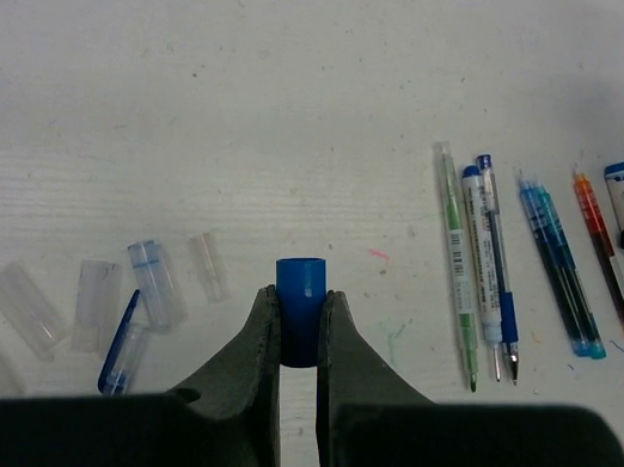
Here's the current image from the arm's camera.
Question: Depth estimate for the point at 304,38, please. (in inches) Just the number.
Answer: 10.3

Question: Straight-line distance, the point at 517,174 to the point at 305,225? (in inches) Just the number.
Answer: 5.6

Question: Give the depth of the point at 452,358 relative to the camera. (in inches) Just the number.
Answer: 10.3

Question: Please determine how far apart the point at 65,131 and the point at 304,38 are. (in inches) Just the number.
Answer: 5.2

